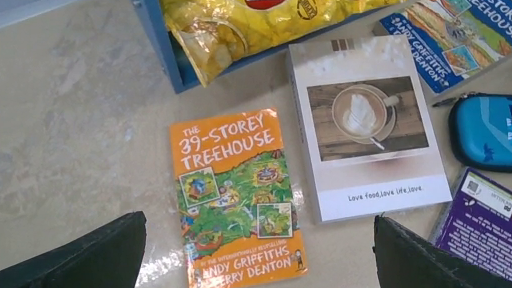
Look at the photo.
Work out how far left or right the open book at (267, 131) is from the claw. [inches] I'd need a view that shows the open book, and this one doesn't.
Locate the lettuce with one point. I don't see the lettuce anywhere in the frame.
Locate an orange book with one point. (238, 204)
